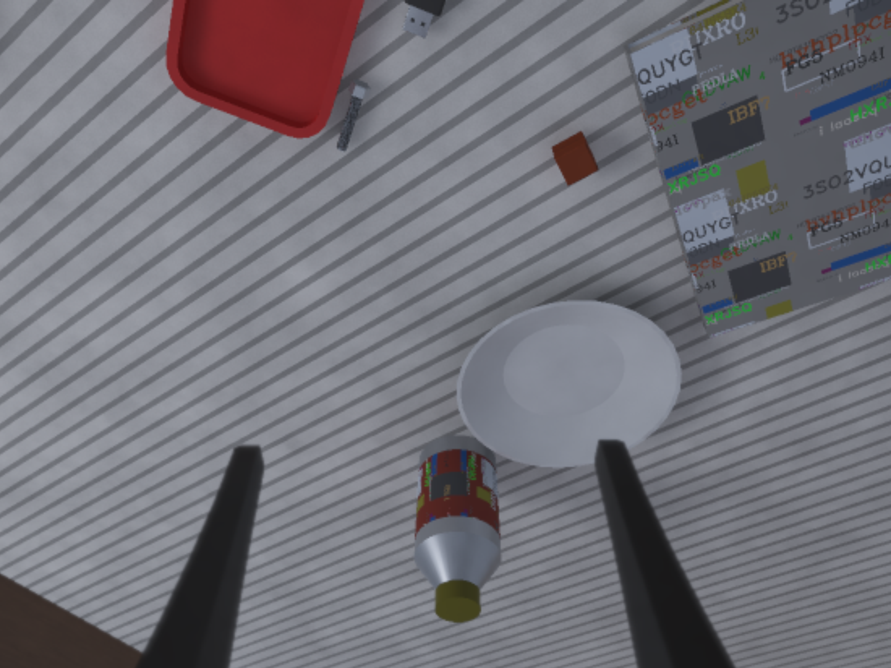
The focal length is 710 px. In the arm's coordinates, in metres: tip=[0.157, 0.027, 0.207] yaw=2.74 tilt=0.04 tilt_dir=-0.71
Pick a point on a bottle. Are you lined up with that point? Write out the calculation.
Bottle: at (457, 524)
Where the gripper would land: (445, 26)
Error right in the image ≈ 0.010 m
Error up in the image ≈ -0.284 m
Image right, in the arm's axes = (cos(yaw), sin(yaw)) = (cos(2.74), sin(2.74)) = (-0.920, 0.391)
Image up, in the arm's axes = (-sin(yaw), cos(yaw)) = (-0.391, -0.920)
Move = error right × image right + error up × image up = 0.010 × (-0.920, 0.391) + (-0.284) × (-0.391, -0.920) = (0.102, 0.265) m
New position = tip + move = (0.157, 0.027) + (0.102, 0.265) = (0.259, 0.292) m
Length of the move = √(0.102² + 0.265²) = 0.284 m
Lined up (within 0.02 m)? 0.284 ≥ 0.02, so no
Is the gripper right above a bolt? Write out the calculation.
Bolt: at (352, 112)
Where the gripper would land: (445, 26)
Error right in the image ≈ -0.049 m
Error up in the image ≈ -0.038 m
Image right, in the arm's axes = (cos(yaw), sin(yaw)) = (cos(2.74), sin(2.74)) = (-0.920, 0.391)
Image up, in the arm's axes = (-sin(yaw), cos(yaw)) = (-0.391, -0.920)
Move = error right × image right + error up × image up = -0.049 × (-0.920, 0.391) + (-0.038) × (-0.391, -0.920) = (0.060, 0.016) m
New position = tip + move = (0.157, 0.027) + (0.060, 0.016) = (0.217, 0.043) m
Length of the move = √(0.060² + 0.016²) = 0.062 m
Lined up (within 0.02 m)? 0.062 ≥ 0.02, so no
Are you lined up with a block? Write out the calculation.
Block: at (574, 158)
Where the gripper would land: (445, 26)
Error right in the image ≈ 0.068 m
Error up in the image ≈ -0.059 m
Image right, in the arm's axes = (cos(yaw), sin(yaw)) = (cos(2.74), sin(2.74)) = (-0.920, 0.391)
Image up, in the arm's axes = (-sin(yaw), cos(yaw)) = (-0.391, -0.920)
Move = error right × image right + error up × image up = 0.068 × (-0.920, 0.391) + (-0.059) × (-0.391, -0.920) = (-0.039, 0.081) m
New position = tip + move = (0.157, 0.027) + (-0.039, 0.081) = (0.118, 0.108) m
Length of the move = √((-0.039)² + 0.081²) = 0.090 m
Lined up (within 0.02 m)? 0.090 ≥ 0.02, so no
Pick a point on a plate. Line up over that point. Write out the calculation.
Plate: at (567, 383)
Where the gripper would land: (445, 26)
Error right in the image ≈ 0.086 m
Error up in the image ≈ -0.228 m
Image right, in the arm's axes = (cos(yaw), sin(yaw)) = (cos(2.74), sin(2.74)) = (-0.920, 0.391)
Image up, in the arm's axes = (-sin(yaw), cos(yaw)) = (-0.391, -0.920)
Move = error right × image right + error up × image up = 0.086 × (-0.920, 0.391) + (-0.228) × (-0.391, -0.920) = (0.010, 0.243) m
New position = tip + move = (0.157, 0.027) + (0.010, 0.243) = (0.167, 0.270) m
Length of the move = √(0.010² + 0.243²) = 0.243 m
Lined up already (within 0.02 m)? 0.243 ≥ 0.02, so no
